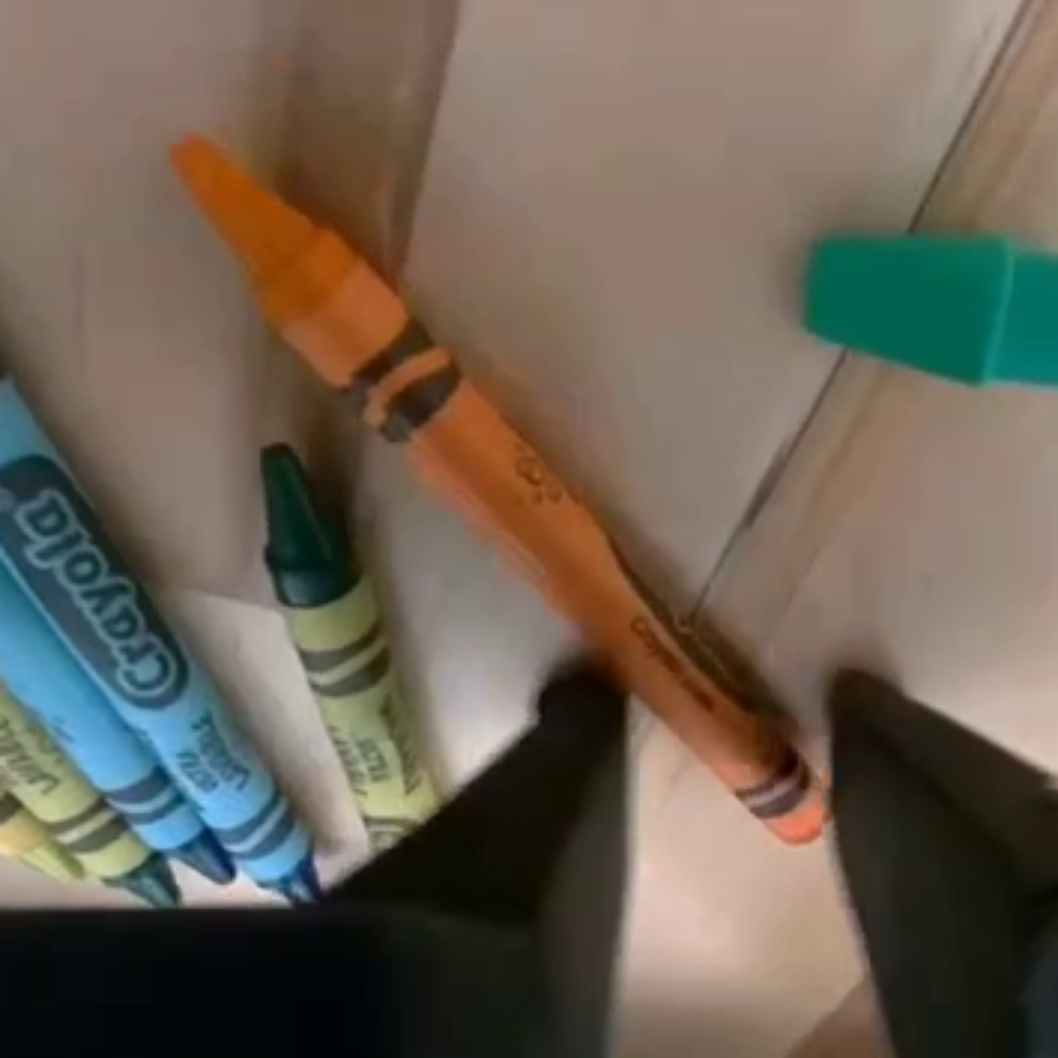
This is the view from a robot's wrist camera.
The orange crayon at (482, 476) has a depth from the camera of 8.1 centimetres.
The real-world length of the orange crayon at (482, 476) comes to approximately 9.3 centimetres.
